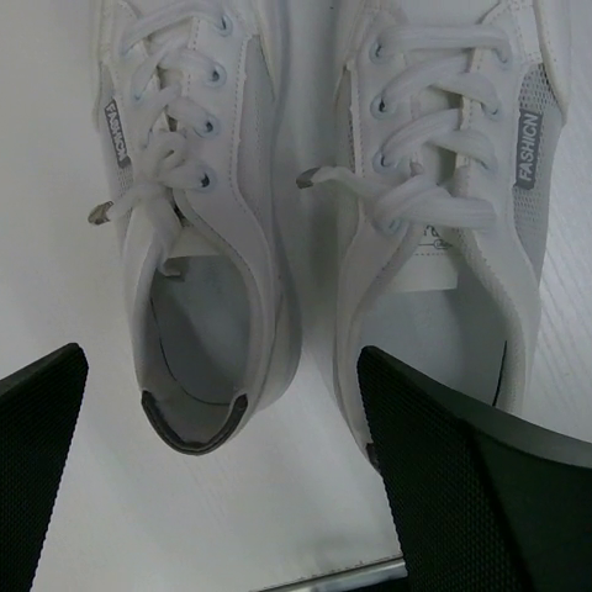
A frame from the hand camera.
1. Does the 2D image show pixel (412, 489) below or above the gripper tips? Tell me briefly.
Pixel (412, 489) appears below the gripper tips in the 2D image.
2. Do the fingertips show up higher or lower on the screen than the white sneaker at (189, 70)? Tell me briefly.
The fingertips are lower in the photo.
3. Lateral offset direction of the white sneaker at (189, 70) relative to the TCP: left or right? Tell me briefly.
left
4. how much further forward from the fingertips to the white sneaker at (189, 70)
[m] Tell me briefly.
0.085 m forward.
